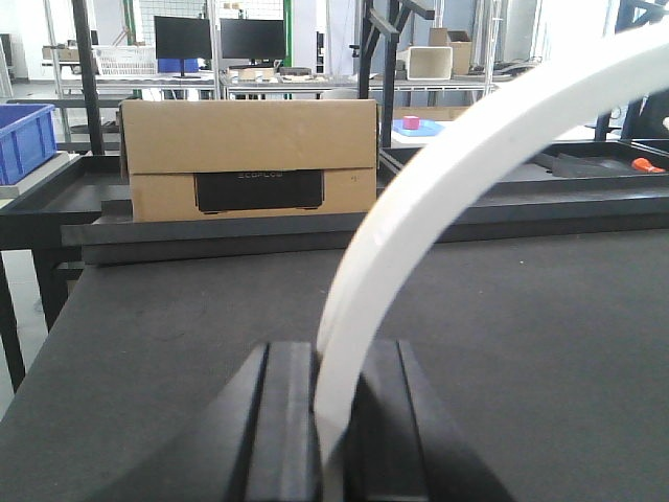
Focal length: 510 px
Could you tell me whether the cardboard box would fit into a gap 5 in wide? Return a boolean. False
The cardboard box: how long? Approx. 17.7 in.
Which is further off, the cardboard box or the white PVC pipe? The cardboard box.
